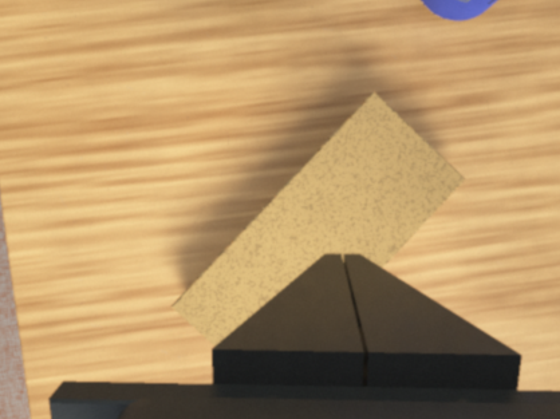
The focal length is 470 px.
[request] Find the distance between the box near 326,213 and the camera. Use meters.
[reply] 0.253 meters.
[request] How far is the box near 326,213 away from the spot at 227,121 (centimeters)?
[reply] 8.5 centimeters.
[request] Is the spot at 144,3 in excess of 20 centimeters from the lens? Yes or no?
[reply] Yes.
